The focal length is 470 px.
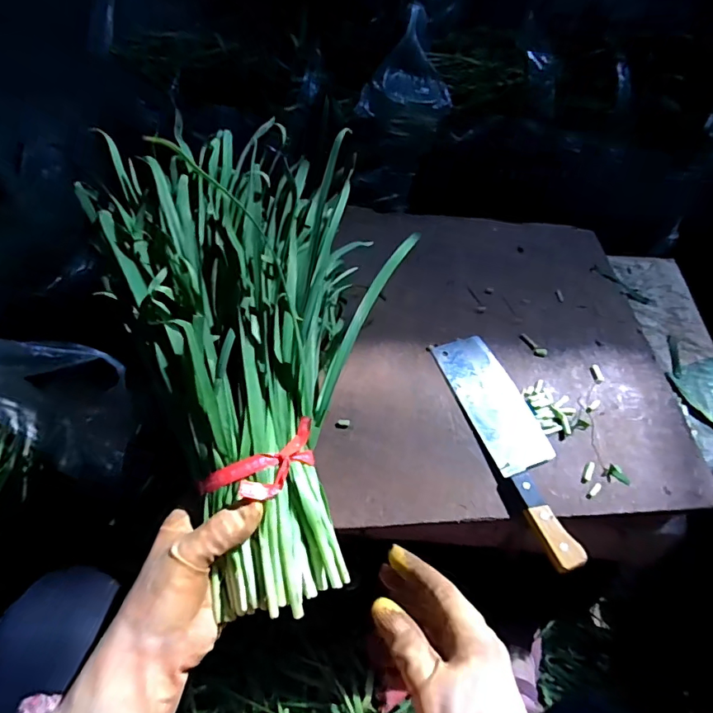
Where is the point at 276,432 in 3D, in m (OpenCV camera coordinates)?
(-0.059, 0.055, 0.344)

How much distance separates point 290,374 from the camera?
1.199 ft

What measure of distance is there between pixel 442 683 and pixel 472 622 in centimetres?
4.1

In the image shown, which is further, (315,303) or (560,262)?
(560,262)

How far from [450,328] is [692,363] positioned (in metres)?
0.312

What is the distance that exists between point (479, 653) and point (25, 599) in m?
0.344

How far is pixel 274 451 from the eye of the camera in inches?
13.21

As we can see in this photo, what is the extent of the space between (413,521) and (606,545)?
36.4 centimetres

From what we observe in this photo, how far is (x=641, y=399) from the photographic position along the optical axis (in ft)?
1.820

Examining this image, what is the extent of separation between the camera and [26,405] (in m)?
0.619

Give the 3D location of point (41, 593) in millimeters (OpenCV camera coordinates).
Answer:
(-247, 186, 370)

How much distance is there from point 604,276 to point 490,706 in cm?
55.5

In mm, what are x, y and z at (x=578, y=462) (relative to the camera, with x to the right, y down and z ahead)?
(240, 115, 510)

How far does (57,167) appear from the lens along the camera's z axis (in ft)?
2.187

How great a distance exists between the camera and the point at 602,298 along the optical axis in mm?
635

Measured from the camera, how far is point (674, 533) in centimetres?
66.9

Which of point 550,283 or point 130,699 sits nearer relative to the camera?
point 130,699

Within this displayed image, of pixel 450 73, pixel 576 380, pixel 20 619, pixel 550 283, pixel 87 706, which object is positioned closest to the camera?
pixel 87 706

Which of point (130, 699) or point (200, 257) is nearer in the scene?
point (130, 699)

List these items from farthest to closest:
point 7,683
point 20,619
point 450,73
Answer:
point 450,73 → point 20,619 → point 7,683

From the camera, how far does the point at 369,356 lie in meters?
0.568

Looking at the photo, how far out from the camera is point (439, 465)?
503 millimetres

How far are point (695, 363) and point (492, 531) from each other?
1.138 ft
